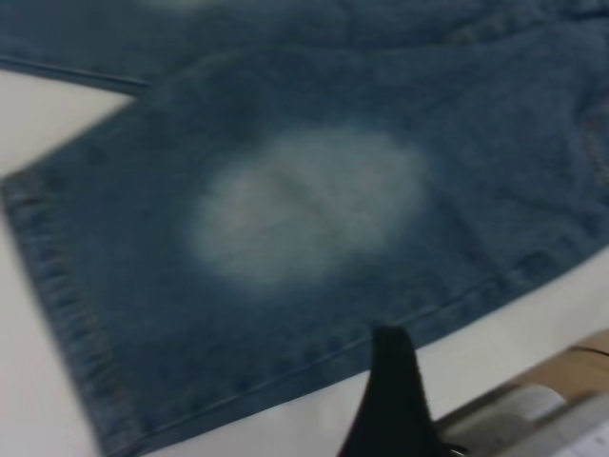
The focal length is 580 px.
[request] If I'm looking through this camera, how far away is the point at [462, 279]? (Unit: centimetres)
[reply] Roughly 37.6 cm from the viewpoint.
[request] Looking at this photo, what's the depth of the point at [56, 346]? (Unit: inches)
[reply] I'd say 12.5 in.
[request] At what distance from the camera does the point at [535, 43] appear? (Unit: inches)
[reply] 15.7 in from the camera.
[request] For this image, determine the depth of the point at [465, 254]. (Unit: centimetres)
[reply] Looks like 38.0 cm.
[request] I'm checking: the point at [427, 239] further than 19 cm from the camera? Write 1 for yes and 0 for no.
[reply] 1
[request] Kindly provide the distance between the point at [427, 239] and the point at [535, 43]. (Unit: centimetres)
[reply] Somewhere around 15.5 cm.
